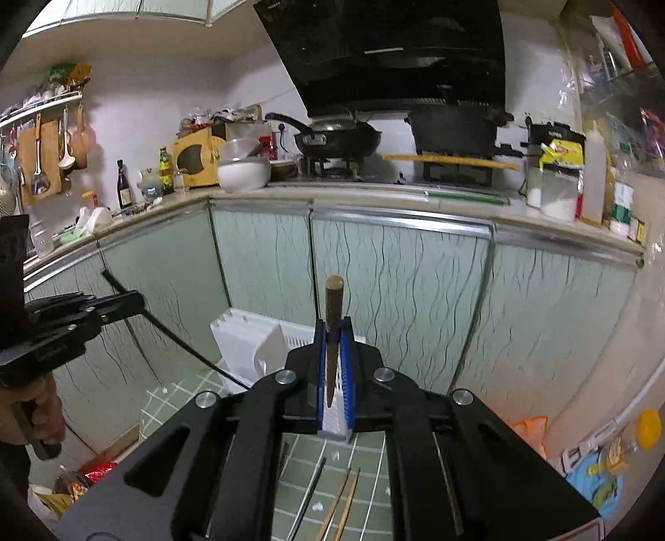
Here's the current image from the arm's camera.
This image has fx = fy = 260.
point-to-point distance the white utensil holder at pixel <249, 337>–point <247, 233> (centimetres): 53.0
distance from camera to point <294, 146> (centimetres): 124.8
camera distance point <267, 271> minus the white utensil holder at pixel <249, 337> (centimetres): 47.6
shallower of point <358, 65> and point <138, 240>: point <138, 240>
closest to lens, point <447, 120> or point <273, 80>: point <447, 120>
point <247, 233> camera distance (centimetres): 81.0
